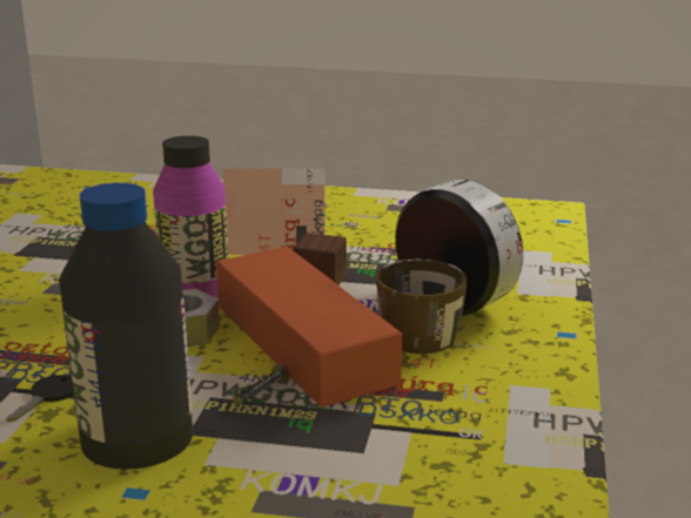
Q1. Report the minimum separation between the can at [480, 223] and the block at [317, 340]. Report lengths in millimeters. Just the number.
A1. 58

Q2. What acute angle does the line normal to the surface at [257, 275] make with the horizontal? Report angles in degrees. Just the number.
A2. 90

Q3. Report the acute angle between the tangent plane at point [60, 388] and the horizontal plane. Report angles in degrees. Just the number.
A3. 1

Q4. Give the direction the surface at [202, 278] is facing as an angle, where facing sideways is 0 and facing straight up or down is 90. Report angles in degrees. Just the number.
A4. 1

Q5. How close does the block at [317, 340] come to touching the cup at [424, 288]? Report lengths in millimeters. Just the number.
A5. 14

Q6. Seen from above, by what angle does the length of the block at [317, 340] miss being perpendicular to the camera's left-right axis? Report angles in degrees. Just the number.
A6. 29

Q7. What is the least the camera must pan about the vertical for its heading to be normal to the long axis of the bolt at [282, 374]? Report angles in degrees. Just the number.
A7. 53

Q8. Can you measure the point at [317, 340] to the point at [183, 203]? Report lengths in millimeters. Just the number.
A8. 152

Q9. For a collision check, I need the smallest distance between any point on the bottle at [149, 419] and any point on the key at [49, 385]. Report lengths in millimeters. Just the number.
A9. 32

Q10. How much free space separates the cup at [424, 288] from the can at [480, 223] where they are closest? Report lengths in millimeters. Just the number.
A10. 5

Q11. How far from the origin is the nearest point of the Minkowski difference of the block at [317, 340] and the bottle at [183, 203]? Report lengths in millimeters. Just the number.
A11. 13

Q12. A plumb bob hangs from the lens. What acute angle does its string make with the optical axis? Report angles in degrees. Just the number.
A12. 67

